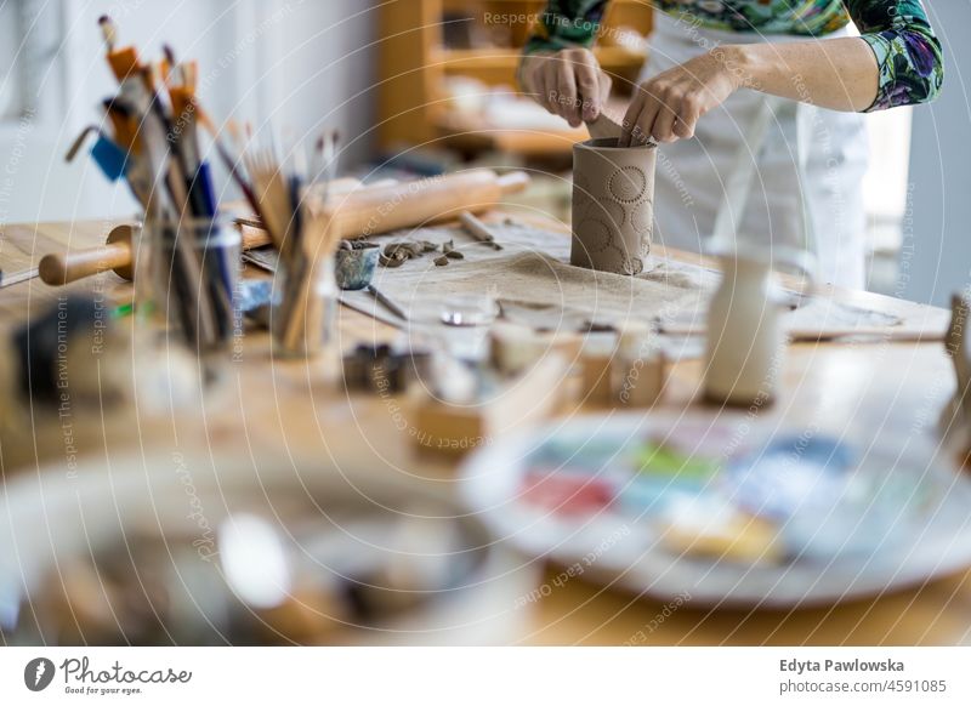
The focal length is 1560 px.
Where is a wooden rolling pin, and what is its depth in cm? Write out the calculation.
Location: (348, 209)
Edges: (39, 267), (527, 180)
Size in the image = √((527 − 39)² + (267 − 180)²) = 496 px
Physical size ≈ 44.7 cm
Depth = focal length × physical size ÷ size in the image = 1560 × 44.7 ÷ 496 = 140.6 cm
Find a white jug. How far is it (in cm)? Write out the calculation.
Location: (747, 326)
Edges: (734, 404), (760, 249)
Size in the image = √((760 − 734)² + (404 − 249)²) = 157 px
Physical size ≈ 11.8 cm
Depth = focal length × physical size ÷ size in the image = 1560 × 11.8 ÷ 157 = 117.2 cm
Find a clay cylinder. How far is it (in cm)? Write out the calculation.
Location: (612, 205)
Edges: (612, 272), (613, 140)
Size in the image = √((613 − 612)² + (272 − 140)²) = 132 px
Physical size ≈ 10.7 cm
Depth = focal length × physical size ÷ size in the image = 1560 × 10.7 ÷ 132 = 126.5 cm
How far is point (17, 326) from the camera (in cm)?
120.4
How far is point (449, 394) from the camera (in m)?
1.148
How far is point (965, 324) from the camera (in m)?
1.211
